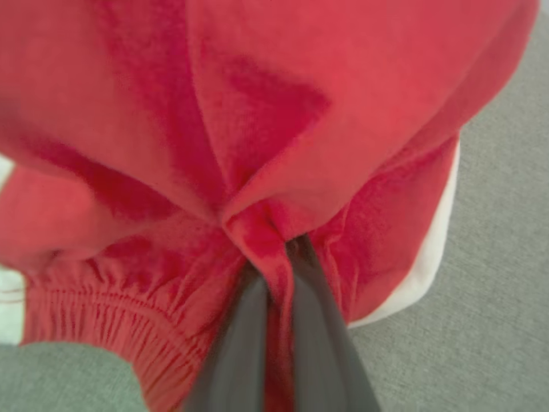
Q1. From the camera, how far is the spot at pixel (393, 340) in centimetres?
A1. About 11.7 cm.

Q2. Tell me how far into the scene the spot at pixel (491, 135) sits, measured from the camera. Use centimetres.
A2. About 15.8 cm.

Q3. Is the spot at pixel (446, 276) at less than 7 cm from the camera? Yes or no?
A3. No.

